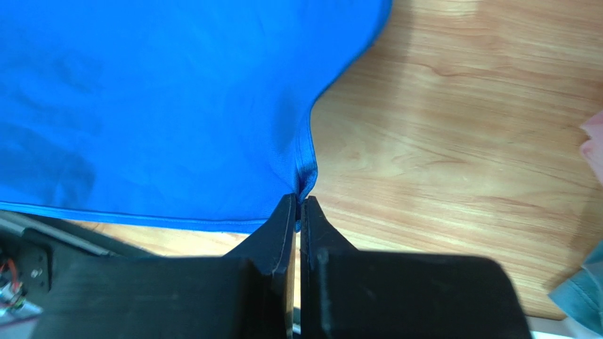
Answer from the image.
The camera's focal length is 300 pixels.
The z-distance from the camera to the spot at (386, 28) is 9.1 in.
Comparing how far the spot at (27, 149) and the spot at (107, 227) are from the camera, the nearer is the spot at (27, 149).
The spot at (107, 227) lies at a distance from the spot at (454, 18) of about 16.4 in.
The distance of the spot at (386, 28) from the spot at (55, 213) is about 14.2 in.
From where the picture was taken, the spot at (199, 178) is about 11.3 in away.
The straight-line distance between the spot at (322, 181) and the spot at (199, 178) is 4.6 in.
